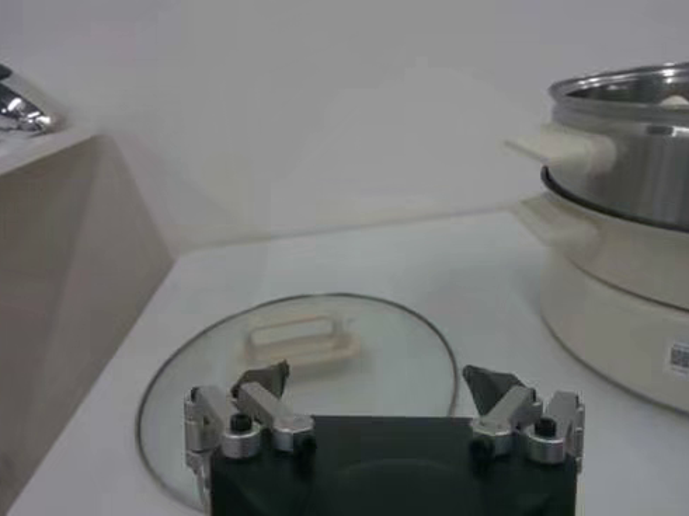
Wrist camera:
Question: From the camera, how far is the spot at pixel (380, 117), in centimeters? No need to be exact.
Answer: Approximately 66 cm.

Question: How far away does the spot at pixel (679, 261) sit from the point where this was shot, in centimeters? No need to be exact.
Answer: It's roughly 28 cm from the lens.

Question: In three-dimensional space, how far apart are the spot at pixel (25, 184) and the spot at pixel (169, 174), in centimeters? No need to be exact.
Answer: That's roughly 21 cm.

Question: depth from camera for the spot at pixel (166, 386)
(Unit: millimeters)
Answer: 431 mm or so.

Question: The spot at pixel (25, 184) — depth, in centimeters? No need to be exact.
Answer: Maybe 69 cm.

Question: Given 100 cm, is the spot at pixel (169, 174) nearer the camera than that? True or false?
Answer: true

